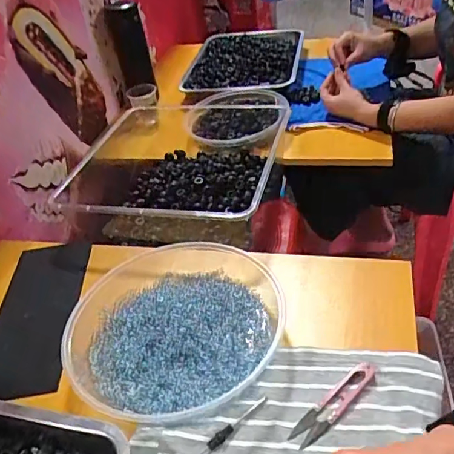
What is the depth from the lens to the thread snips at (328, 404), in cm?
43.5
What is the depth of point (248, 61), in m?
1.139
